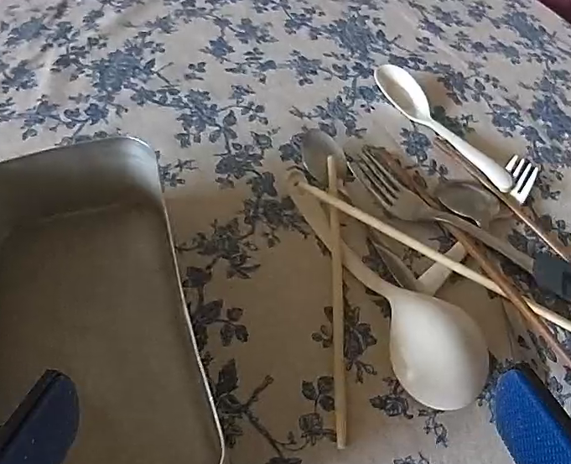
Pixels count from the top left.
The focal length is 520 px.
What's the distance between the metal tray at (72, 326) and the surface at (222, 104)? About 0.22 metres apart.
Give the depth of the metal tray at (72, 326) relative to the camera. Its depth is about 0.26 metres.
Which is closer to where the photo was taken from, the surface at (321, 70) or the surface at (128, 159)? The surface at (128, 159) is closer to the camera.
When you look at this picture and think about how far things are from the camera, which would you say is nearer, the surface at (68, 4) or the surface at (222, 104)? It's the surface at (222, 104).
